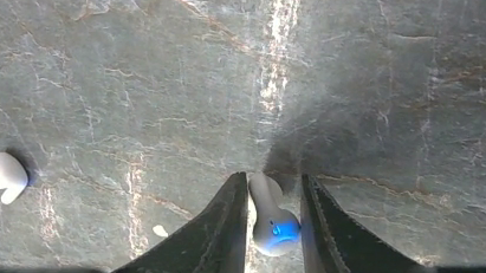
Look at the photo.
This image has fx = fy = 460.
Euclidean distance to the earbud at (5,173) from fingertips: 136 mm
